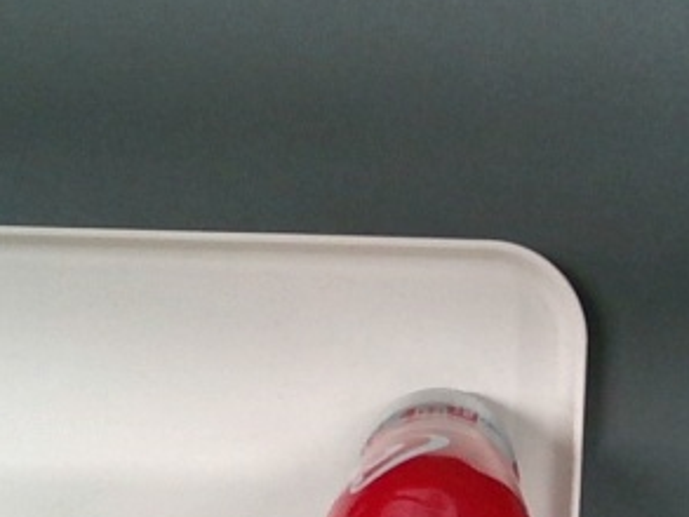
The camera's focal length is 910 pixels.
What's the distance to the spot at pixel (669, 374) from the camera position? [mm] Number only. 307
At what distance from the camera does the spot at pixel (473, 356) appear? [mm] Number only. 320
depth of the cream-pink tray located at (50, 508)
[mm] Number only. 345
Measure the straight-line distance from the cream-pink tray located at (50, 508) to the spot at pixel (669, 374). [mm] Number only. 233
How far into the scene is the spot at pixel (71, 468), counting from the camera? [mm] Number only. 346
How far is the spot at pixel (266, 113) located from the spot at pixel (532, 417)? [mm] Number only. 148
